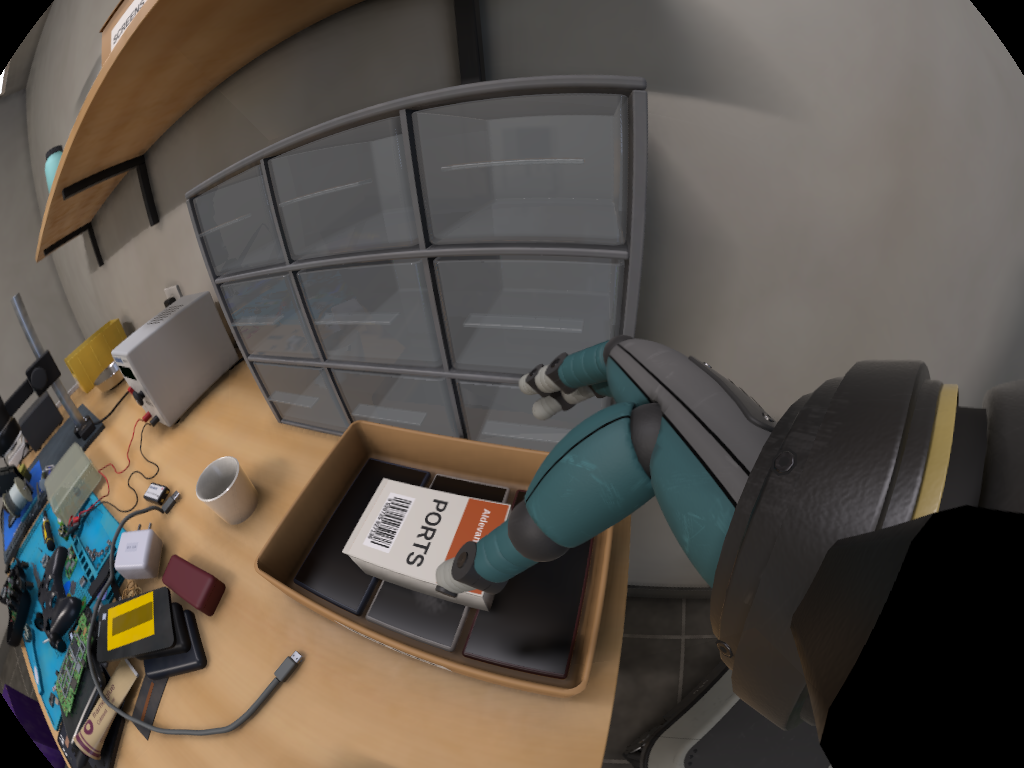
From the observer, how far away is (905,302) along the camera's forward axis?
0.826 ft

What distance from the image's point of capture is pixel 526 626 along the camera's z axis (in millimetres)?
199

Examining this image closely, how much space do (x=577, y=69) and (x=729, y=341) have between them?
0.335m

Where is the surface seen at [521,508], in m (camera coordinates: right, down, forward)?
(0.003, 0.033, 0.092)

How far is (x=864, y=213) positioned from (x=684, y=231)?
22.9cm

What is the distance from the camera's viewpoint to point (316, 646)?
190 mm

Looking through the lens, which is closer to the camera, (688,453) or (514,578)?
(688,453)

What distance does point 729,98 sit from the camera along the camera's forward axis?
21.4 centimetres

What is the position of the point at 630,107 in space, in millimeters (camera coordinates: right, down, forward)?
(64, -148, 146)

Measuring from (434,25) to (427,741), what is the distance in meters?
0.585

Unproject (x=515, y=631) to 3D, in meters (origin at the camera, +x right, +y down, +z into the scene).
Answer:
(0.002, 0.161, 0.197)

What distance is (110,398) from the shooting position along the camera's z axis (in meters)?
0.493

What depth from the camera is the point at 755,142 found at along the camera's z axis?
0.232 metres

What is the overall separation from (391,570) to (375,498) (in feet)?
0.207

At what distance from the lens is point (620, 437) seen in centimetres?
7.4

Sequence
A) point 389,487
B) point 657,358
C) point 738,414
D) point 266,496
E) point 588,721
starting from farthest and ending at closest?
point 266,496
point 389,487
point 588,721
point 657,358
point 738,414

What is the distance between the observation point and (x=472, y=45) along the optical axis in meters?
0.223

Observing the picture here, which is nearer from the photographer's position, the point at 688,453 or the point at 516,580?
the point at 688,453

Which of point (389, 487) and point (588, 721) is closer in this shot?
point (588, 721)

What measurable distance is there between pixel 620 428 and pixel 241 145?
0.592m

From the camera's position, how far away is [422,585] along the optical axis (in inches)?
8.10

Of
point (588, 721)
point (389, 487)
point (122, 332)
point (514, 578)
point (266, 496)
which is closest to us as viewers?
point (588, 721)

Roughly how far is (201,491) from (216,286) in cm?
21.1
